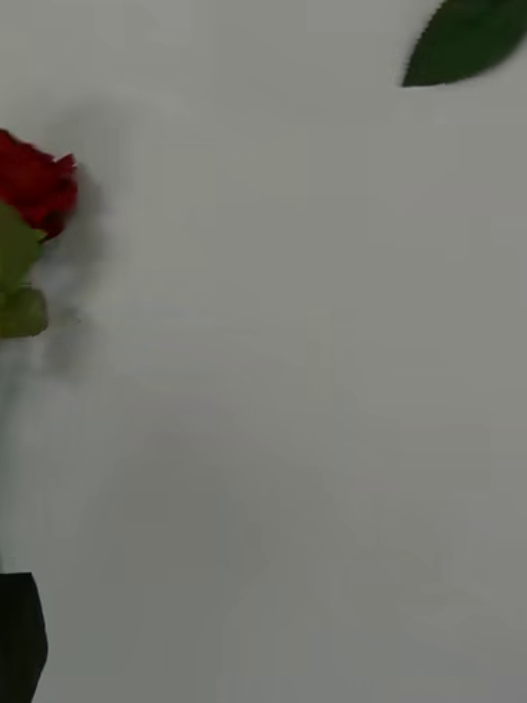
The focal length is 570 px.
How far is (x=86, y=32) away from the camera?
38.3 centimetres

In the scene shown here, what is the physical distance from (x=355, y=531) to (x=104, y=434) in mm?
182

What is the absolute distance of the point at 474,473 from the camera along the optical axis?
288 millimetres

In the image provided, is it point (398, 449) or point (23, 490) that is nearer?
point (398, 449)

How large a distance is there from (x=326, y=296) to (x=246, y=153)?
10.1 cm

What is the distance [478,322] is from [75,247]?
0.274m

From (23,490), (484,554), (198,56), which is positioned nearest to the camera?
(484,554)

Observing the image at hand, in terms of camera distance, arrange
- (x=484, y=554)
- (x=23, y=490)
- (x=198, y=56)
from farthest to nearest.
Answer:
(x=23, y=490) → (x=198, y=56) → (x=484, y=554)

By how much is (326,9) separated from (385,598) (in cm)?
33.0

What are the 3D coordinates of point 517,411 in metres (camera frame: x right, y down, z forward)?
(0.125, 0.030, 0.277)

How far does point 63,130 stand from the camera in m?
0.397

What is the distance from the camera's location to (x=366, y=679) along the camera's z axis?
1.052 feet

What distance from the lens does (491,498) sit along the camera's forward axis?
0.285m

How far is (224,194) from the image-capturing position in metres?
0.342

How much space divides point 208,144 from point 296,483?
0.696 ft

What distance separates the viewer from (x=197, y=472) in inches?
14.24

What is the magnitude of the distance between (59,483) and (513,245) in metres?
0.339

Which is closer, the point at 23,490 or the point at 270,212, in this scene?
the point at 270,212

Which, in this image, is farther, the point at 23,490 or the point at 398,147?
the point at 23,490

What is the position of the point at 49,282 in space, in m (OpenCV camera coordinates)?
(-0.155, -0.050, 0.409)

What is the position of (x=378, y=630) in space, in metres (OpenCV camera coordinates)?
(0.063, 0.151, 0.316)

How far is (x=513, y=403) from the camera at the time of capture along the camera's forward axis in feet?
0.909

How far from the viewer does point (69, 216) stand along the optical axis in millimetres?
398
